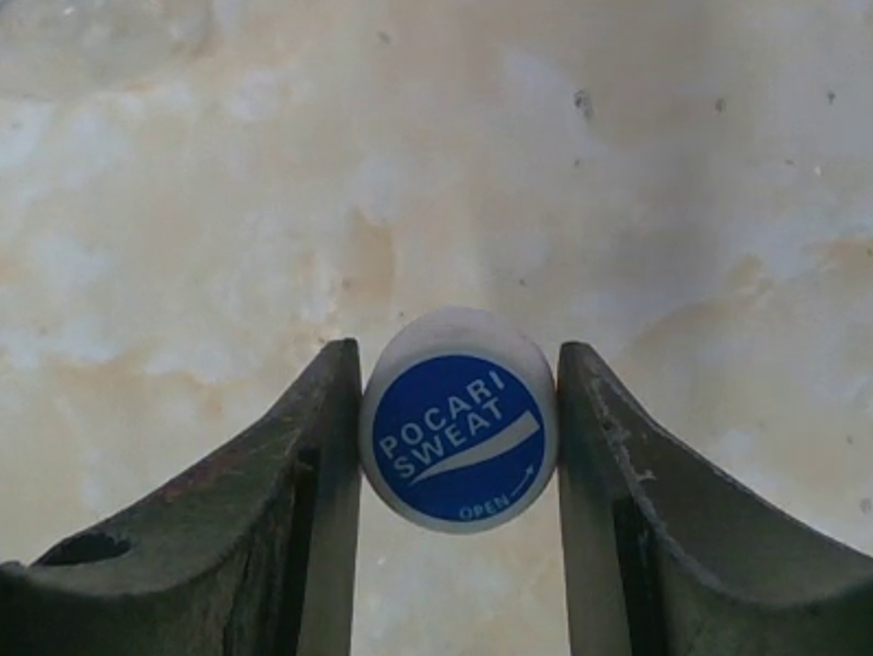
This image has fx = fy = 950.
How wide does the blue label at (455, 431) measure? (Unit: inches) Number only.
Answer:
0.9
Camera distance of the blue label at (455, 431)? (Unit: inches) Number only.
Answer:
5.2
